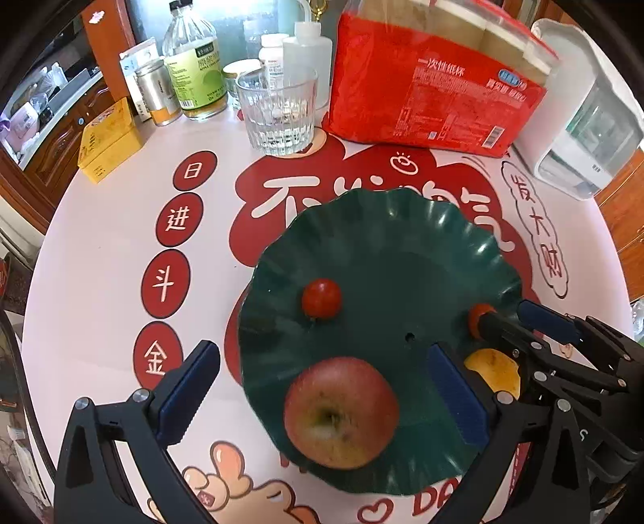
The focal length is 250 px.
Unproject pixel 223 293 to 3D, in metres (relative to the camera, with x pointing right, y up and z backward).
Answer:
(-0.078, -0.016, -0.188)

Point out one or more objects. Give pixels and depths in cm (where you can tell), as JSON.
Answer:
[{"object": "cherry tomato", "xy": [321, 298], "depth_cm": 16.3}, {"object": "ribbed glass", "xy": [278, 117]}, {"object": "white appliance", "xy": [584, 133]}, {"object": "red apple", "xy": [341, 411], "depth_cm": 10.6}, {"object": "orange", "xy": [493, 371], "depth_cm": 12.4}, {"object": "yellow box", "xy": [107, 145]}]

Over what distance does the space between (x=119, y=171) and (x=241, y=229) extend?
9.52 inches

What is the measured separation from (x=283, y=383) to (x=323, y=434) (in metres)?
0.05

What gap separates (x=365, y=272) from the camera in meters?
0.19

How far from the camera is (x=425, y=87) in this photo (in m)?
0.17

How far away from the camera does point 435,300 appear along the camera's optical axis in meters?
0.18

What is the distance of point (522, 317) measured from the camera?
143mm

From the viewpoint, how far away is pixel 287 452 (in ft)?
0.40

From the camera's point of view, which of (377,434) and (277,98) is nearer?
(377,434)

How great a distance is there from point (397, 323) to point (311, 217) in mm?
103

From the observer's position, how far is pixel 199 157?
24.5 cm

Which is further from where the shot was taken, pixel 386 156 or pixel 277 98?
pixel 386 156

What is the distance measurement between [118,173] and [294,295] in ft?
1.03

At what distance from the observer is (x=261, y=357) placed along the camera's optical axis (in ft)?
0.49

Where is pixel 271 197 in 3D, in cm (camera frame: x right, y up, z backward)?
(-4.6, 7.1, -22.4)

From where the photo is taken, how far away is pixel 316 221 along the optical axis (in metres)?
0.19

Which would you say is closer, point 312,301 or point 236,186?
point 312,301
